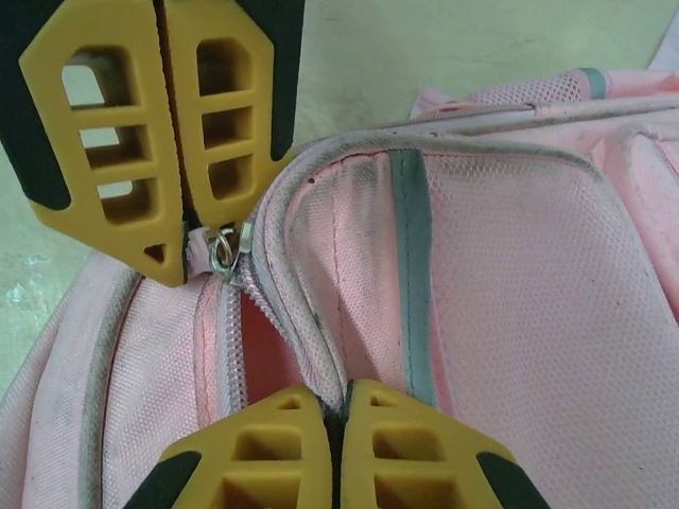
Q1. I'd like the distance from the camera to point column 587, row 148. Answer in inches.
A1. 7.6 inches

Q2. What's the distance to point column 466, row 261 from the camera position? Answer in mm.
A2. 126 millimetres

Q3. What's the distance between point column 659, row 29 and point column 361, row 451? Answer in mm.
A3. 457 millimetres

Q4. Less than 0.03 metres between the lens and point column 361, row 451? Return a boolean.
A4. False

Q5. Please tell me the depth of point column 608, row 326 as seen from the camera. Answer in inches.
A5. 5.3 inches

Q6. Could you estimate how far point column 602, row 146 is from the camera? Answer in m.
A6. 0.193 metres

